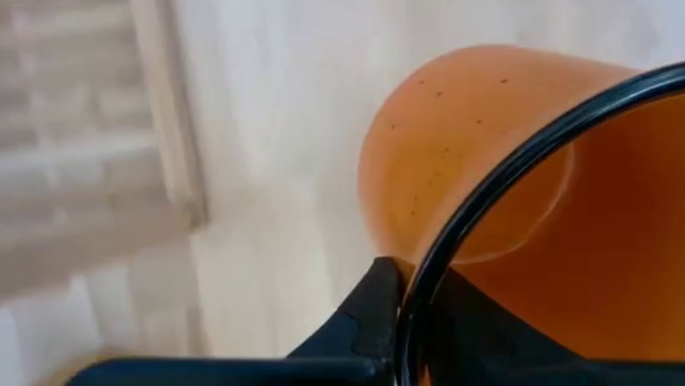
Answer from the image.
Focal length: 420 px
As far as I can tell, point (276, 10) is two hundred seventy-seven millimetres from the camera.
The distance from point (276, 10) to point (162, 184) is one hundred thirty-nine millimetres.
The camera is separated from point (488, 35) by two hundred sixty-three millimetres.
From the lens, point (282, 155) is about two hundred eighty-two millimetres away.
In this image, the depth of point (162, 184) is roughly two hundred eighty-nine millimetres.
The distance between the camera and point (214, 239) comes out to two hundred ninety-one millimetres.
